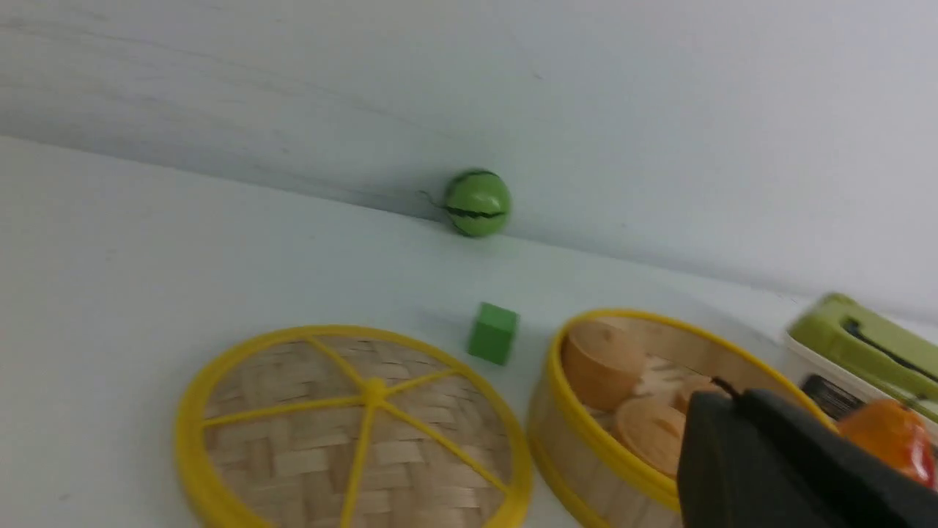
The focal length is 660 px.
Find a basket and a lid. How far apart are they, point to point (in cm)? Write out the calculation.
Basket: at (580, 455), depth ≈ 41.1 cm
Lid: at (352, 433), depth ≈ 38.5 cm
Offset in the image plane ≈ 13.8 cm
Depth offset = 41.1 - 38.5 = 2.6 cm
Total distance = √(offset in the image plane² + depth offset²) = √(13.8² + 2.6²) = 14.0 cm
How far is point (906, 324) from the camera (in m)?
0.904
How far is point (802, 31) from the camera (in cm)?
72.1
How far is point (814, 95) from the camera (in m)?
0.762
